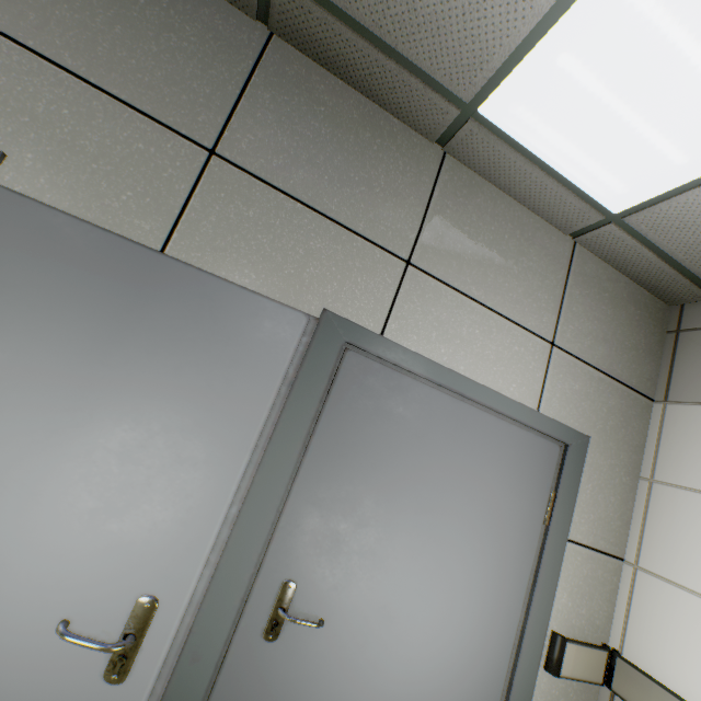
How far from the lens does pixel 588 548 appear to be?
6.55ft

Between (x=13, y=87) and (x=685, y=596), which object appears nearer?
(x=13, y=87)

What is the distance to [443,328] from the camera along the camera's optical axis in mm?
1803

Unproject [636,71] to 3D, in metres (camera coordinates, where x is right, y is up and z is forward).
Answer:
(1.04, 1.01, 1.27)

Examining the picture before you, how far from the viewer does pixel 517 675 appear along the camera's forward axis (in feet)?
5.71

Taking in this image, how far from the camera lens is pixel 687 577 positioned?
1807mm

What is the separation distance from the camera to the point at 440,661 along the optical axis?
1.62m

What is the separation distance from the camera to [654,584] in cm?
191

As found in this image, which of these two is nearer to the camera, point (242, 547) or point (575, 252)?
point (242, 547)

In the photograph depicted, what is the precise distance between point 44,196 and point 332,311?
45.5 inches

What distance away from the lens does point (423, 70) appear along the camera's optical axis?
1543 mm

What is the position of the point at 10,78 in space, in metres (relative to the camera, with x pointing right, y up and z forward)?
(-1.25, 1.00, 1.28)

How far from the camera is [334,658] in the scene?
1465 millimetres

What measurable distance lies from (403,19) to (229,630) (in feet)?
8.12

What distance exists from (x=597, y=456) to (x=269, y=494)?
6.26 ft

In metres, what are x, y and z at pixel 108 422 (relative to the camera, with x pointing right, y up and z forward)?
(-0.74, -0.22, 1.08)

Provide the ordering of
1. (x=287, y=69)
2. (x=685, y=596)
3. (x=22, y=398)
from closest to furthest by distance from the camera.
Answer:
(x=22, y=398) < (x=287, y=69) < (x=685, y=596)

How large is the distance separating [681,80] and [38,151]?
234cm

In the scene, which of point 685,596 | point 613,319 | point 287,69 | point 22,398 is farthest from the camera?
point 613,319

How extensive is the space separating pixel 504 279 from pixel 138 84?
1930 millimetres

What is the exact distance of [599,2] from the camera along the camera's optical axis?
1.14m

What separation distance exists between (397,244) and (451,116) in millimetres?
658

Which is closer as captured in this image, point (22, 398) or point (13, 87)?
point (22, 398)
